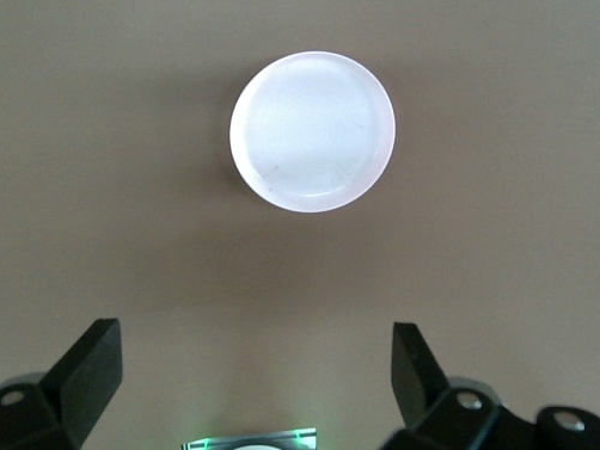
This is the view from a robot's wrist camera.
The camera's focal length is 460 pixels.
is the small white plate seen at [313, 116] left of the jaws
no
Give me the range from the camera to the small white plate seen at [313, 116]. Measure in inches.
20.7
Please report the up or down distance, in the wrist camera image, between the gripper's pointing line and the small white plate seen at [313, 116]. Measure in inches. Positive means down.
-2.9
